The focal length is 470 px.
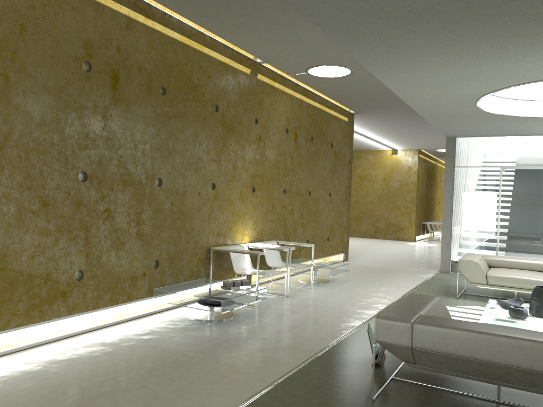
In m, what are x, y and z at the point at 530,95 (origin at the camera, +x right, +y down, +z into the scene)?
(3.74, -1.56, 6.78)

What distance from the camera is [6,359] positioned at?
11.9 feet

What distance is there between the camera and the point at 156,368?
11.7 feet

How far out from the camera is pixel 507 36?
3.77m

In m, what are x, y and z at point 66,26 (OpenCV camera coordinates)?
(-1.77, -1.53, 4.05)

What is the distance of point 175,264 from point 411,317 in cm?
310

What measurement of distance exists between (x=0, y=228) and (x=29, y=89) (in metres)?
1.13

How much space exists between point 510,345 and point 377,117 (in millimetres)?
8647

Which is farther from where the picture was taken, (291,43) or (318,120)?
(318,120)

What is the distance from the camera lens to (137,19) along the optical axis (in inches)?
188

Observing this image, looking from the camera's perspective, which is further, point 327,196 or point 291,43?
point 327,196

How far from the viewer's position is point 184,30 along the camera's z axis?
5.41 meters

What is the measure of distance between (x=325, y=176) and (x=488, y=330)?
660 centimetres

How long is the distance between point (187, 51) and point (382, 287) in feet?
14.9

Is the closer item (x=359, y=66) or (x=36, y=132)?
(x=36, y=132)

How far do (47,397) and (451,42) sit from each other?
159 inches

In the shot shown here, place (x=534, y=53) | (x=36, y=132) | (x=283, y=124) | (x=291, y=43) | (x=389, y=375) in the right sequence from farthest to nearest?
(x=283, y=124) → (x=291, y=43) → (x=534, y=53) → (x=36, y=132) → (x=389, y=375)

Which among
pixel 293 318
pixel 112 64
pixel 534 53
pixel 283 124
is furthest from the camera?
pixel 283 124

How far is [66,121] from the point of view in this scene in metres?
4.10

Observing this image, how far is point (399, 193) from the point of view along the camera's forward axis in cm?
1696

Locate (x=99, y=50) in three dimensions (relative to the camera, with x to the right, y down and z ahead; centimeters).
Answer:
(-160, -142, 438)

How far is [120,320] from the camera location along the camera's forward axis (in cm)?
477

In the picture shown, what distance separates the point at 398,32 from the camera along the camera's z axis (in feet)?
12.4
